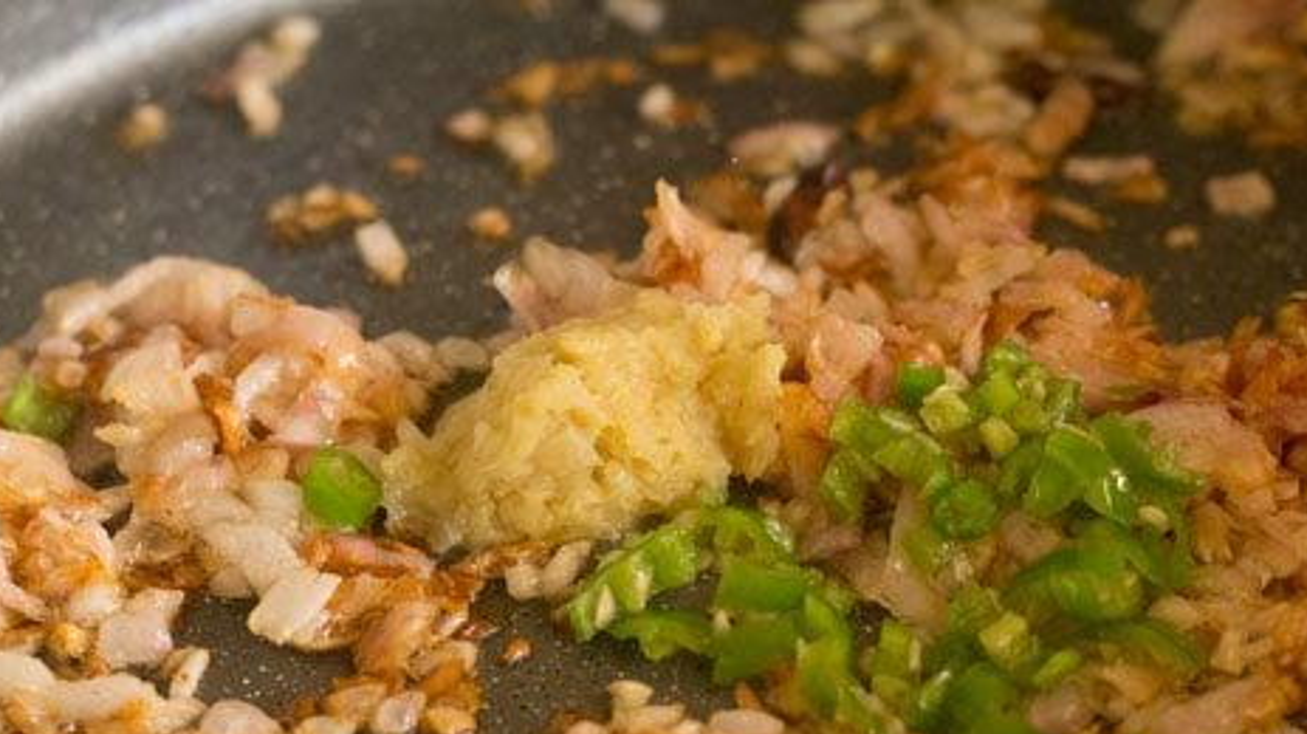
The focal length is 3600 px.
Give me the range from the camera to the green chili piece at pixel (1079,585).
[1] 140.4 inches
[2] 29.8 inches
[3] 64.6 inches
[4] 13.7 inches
[4]
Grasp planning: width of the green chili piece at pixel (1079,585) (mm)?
7 millimeters
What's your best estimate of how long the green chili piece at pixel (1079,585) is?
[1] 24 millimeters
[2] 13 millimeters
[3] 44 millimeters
[2]
